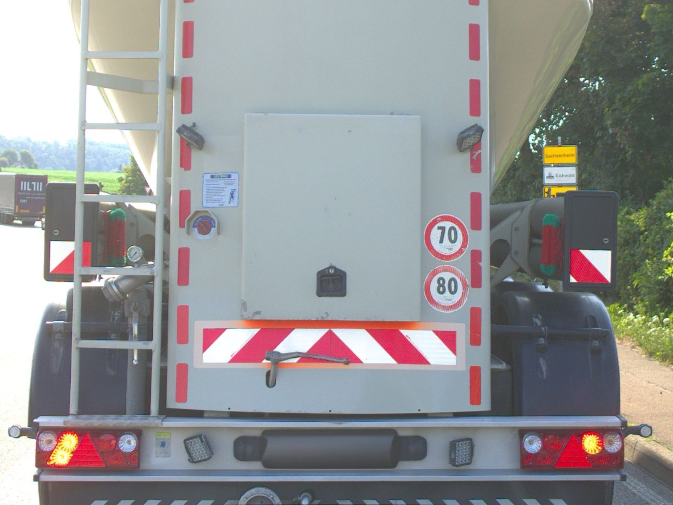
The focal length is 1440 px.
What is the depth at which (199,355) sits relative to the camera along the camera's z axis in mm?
6055

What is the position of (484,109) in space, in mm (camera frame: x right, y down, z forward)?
(625, -601, 6108)

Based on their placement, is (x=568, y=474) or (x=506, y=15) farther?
(x=506, y=15)

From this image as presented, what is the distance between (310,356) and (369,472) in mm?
529

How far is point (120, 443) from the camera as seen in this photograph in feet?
19.3

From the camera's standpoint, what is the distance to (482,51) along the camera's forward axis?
20.1 ft

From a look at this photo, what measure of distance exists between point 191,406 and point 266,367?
1.13ft

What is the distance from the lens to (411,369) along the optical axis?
5858 mm

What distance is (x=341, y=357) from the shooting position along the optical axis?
5864 millimetres

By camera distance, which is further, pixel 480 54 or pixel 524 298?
pixel 524 298

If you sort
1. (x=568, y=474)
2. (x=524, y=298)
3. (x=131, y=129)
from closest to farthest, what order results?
(x=568, y=474) → (x=131, y=129) → (x=524, y=298)

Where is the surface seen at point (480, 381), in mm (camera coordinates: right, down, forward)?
(596, 530, 5970)

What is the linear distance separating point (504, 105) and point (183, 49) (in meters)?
1.70

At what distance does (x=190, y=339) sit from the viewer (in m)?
5.94

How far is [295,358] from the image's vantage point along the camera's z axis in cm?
584

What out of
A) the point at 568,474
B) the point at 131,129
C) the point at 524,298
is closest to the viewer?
the point at 568,474

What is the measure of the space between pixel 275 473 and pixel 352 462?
0.32 metres

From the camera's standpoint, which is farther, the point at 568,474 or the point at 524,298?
the point at 524,298

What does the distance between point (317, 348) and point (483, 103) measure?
126cm

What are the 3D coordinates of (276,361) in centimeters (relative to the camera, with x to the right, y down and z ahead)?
(-24, 44, 590)

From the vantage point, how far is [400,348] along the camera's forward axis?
231 inches

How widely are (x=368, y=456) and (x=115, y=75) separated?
6.84 ft

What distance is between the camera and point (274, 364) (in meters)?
5.87
